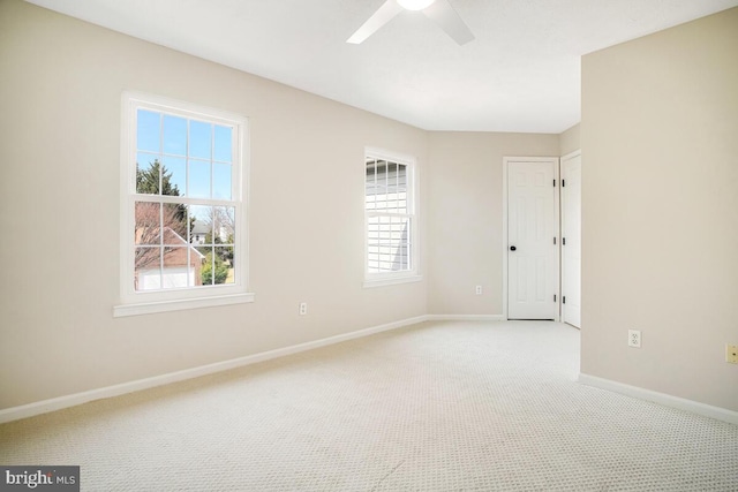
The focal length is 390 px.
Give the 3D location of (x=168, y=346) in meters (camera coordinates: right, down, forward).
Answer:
(-1.49, 0.75, 2.93)

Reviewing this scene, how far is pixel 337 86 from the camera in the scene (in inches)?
144

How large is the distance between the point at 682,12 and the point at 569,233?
2960 millimetres

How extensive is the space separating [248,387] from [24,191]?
1.86 metres

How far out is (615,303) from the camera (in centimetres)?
282

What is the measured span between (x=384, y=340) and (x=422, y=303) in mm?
1144

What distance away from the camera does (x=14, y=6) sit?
7.62 ft

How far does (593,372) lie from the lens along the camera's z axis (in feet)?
9.57

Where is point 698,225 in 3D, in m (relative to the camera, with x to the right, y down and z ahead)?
(2.05, -0.13, 2.45)

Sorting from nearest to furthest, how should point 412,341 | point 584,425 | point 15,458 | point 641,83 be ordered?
point 15,458 → point 584,425 → point 641,83 → point 412,341

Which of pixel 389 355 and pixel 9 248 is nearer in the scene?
pixel 9 248

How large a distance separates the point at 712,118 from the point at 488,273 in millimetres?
3055

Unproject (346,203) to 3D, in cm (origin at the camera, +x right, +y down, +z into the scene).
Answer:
(-24, -46, 423)

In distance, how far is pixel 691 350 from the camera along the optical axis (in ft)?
8.12

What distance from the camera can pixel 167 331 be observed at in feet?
9.59

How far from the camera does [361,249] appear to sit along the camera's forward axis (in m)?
4.38

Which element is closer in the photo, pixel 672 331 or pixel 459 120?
pixel 672 331

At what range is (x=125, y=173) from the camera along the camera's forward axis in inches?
108

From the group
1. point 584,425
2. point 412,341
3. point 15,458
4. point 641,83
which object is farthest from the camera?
point 412,341

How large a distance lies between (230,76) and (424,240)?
2990 mm

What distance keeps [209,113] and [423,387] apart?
2.70 m

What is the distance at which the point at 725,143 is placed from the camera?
2.35 m
